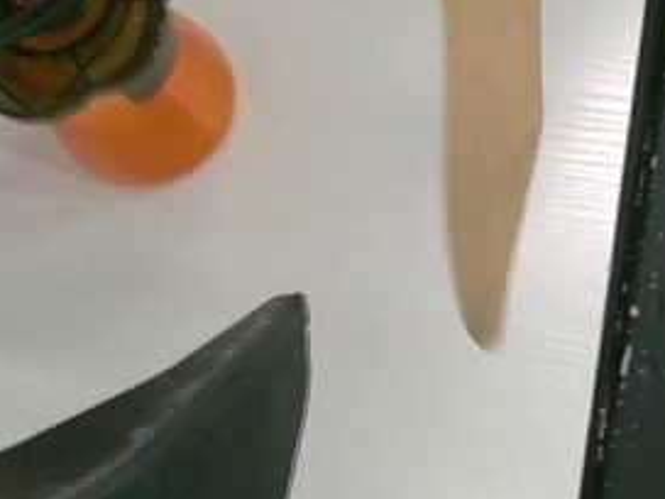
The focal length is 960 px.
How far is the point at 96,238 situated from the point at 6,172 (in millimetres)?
58

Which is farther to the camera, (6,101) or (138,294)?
(138,294)

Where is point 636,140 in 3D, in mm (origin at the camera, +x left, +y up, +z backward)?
(-155, 56, -470)

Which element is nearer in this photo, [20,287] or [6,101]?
[6,101]

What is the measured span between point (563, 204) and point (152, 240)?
20.2cm

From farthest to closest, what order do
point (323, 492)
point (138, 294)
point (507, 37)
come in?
point (138, 294) > point (323, 492) > point (507, 37)

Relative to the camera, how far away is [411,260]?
47.1 centimetres

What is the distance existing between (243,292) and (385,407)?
3.48 inches

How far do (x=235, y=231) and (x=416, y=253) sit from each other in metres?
0.09

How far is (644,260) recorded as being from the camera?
1.484 ft

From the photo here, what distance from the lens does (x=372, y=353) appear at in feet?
1.53

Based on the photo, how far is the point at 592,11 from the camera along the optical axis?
0.48m

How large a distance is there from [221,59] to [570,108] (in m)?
0.18

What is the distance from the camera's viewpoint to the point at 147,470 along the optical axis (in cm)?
9.1

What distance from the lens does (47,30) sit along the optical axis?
0.35 m

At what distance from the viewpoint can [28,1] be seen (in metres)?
0.38

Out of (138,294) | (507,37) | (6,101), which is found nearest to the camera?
(507,37)

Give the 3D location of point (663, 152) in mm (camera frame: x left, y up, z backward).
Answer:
(-166, 48, -459)

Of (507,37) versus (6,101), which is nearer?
(507,37)

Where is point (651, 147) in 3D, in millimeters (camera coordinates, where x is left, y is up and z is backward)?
(-162, 52, -466)

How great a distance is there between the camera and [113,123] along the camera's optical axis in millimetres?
438

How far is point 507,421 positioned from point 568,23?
20.6 centimetres

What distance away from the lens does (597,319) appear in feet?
1.49
